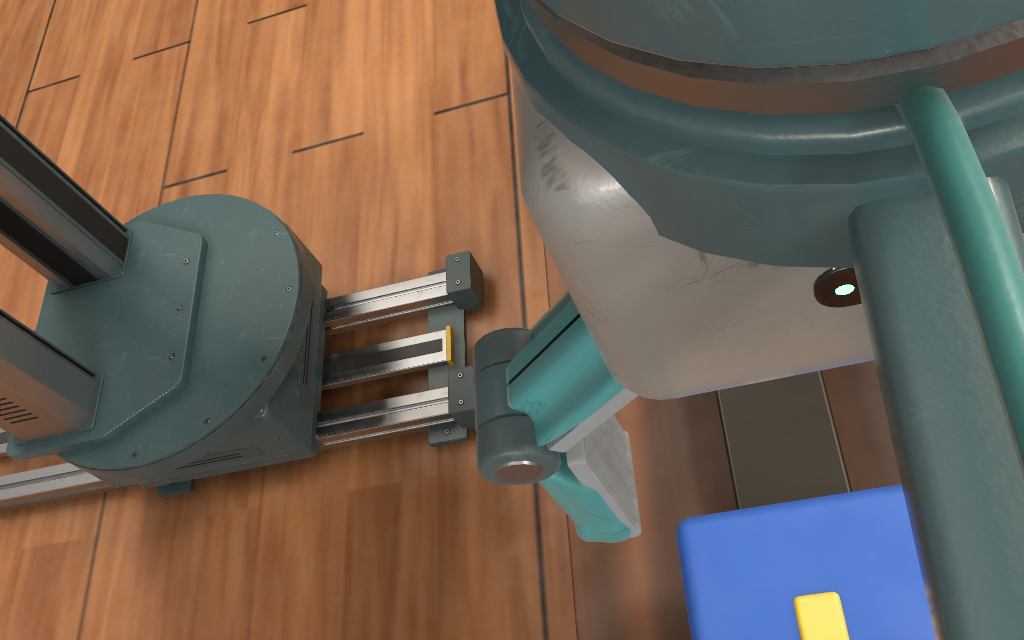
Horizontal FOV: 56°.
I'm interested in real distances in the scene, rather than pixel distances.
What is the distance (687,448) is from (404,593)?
914 millimetres

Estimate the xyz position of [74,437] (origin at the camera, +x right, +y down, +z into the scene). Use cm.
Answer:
(-56.7, 15.2, 124.0)

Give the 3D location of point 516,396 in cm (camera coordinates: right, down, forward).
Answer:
(0.1, 1.3, 16.6)

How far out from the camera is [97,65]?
2.122 m

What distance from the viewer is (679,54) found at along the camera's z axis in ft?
0.235

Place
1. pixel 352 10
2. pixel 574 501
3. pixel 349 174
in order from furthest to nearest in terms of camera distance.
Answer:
1. pixel 352 10
2. pixel 349 174
3. pixel 574 501

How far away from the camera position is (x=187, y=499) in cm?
145.4

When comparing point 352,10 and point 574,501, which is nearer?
point 574,501

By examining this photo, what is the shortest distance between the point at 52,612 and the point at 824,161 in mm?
1591

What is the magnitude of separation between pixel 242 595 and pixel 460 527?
1.083 ft

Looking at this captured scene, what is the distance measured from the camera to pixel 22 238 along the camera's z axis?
128.3cm

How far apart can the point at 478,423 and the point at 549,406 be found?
0.016 meters

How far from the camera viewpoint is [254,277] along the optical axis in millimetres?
1307

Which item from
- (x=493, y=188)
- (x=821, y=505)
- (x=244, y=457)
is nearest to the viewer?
(x=821, y=505)

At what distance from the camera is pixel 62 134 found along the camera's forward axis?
6.667ft

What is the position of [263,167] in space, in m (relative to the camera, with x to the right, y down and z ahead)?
(-0.462, -0.283, 1.780)

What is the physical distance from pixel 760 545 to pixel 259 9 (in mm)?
1958

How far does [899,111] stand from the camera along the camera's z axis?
7.2 centimetres

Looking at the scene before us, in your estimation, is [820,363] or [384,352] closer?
[820,363]

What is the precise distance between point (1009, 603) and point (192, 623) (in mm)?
1427

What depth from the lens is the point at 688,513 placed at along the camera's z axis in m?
0.419

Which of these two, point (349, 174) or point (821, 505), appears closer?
point (821, 505)

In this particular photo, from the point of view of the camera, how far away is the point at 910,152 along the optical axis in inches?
2.90
